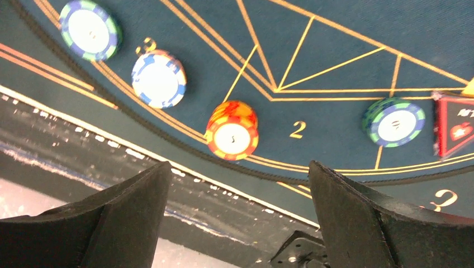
How far does the TCP still need to travel forward to reach the level of the red triangular marker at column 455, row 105? (Unit: cm)
Answer: 6.5cm
How much lateral travel brings the tool tip in line with the red triangular marker? (Unit: cm)
Answer: right by 17.1cm
